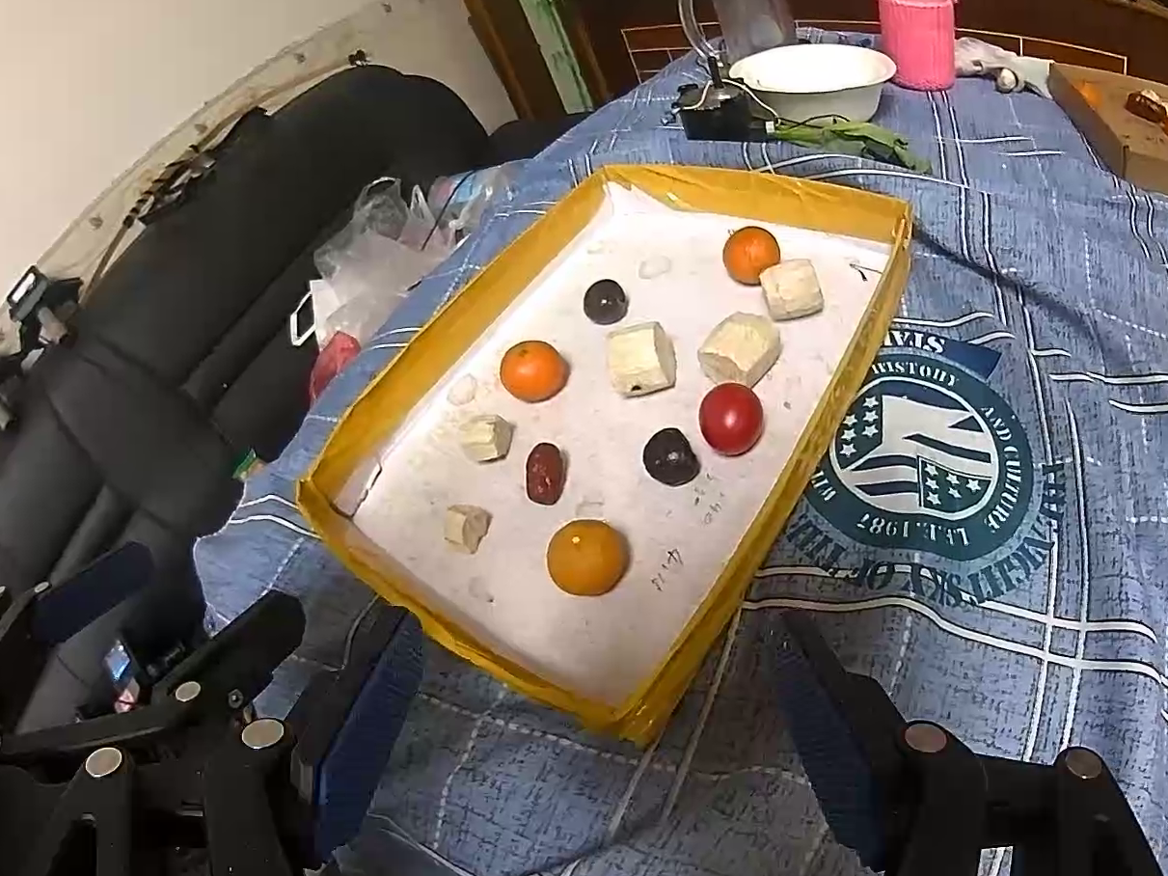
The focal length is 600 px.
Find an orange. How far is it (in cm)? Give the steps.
Location: (535, 371)
Opposite edges: (509, 348), (555, 394)
Size in pixels = √((555 − 509)² + (394 − 348)²) = 65 px
True size ≈ 3.6 cm
Distance from the camera = focal length × true size / size in pixels = 600 × 3.6 / 65 = 33.2 cm
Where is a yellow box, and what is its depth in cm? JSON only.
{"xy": [755, 197], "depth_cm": 34.4}
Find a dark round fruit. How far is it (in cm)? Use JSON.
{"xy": [669, 458], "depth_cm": 25.7}
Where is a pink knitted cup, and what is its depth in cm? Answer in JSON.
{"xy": [916, 32], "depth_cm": 38.0}
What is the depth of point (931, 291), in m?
0.28
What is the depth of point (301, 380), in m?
0.92
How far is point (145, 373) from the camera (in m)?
0.75
